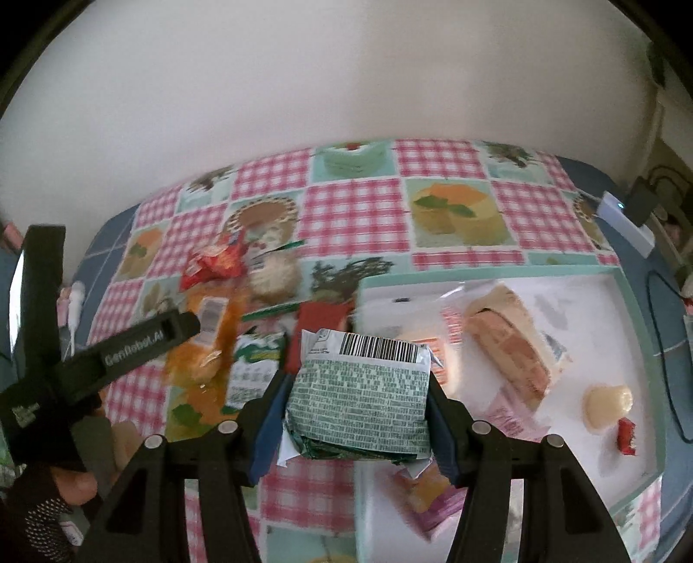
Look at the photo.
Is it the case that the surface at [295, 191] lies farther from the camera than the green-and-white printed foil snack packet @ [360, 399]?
yep
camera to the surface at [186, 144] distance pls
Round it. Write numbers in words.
fourteen inches
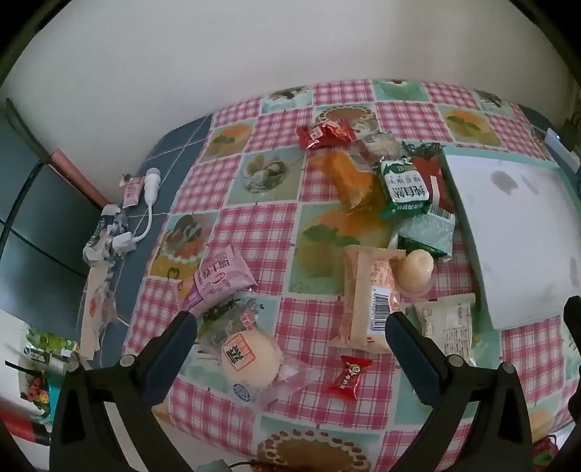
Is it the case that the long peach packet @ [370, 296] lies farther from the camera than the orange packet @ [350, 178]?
nope
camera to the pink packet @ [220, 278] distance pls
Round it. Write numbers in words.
nine inches
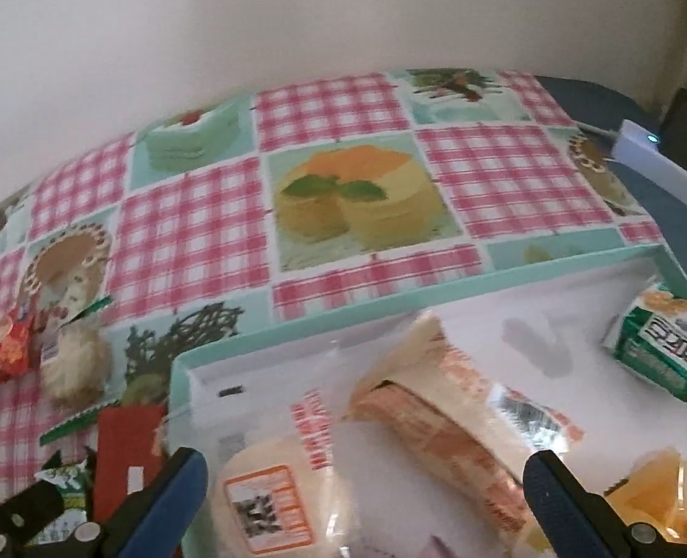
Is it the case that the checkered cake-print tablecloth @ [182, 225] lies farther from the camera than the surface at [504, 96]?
nope
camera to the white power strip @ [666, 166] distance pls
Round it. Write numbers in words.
ten inches
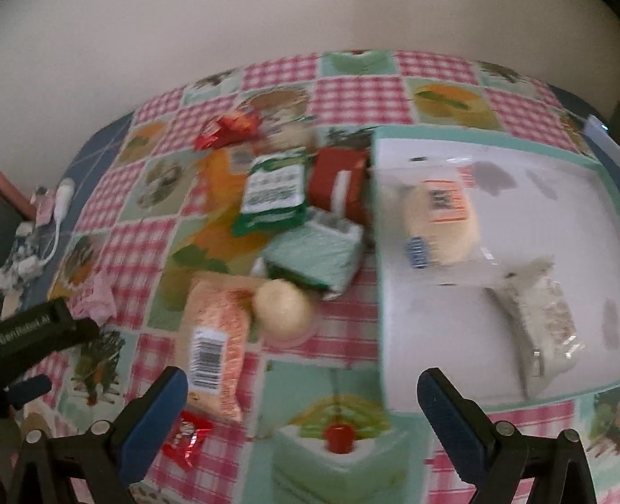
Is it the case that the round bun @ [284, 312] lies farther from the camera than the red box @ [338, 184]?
nope
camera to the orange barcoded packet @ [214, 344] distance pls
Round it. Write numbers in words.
six inches
